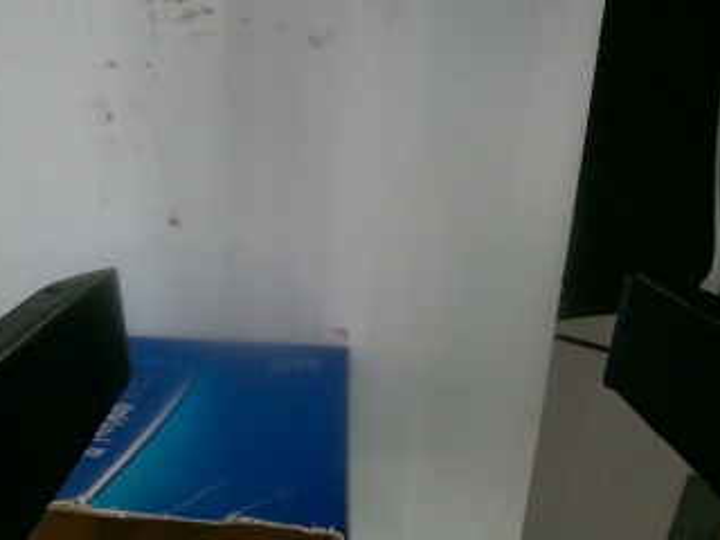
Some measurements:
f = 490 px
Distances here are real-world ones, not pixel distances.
Measure the straight-line distance from point <111, 91> to point <545, 39>. Reply in plain English.
Answer: Roughly 26.0 cm.
Guess how far point <455, 257> is from the lens. Reply in plain English.
Answer: 32.6 cm.
Please determine how far apart point <482, 309> and point <156, 221> are. Reply in plain English.
Answer: That's roughly 22.6 cm.
Point <156, 221> — depth? Reply in plain English.
Answer: I'd estimate 31.4 cm.
Which is closer to where the photo was taken from, point <201, 73> or point <482, 309>? Reply in plain English.
Answer: Point <201, 73> is closer.
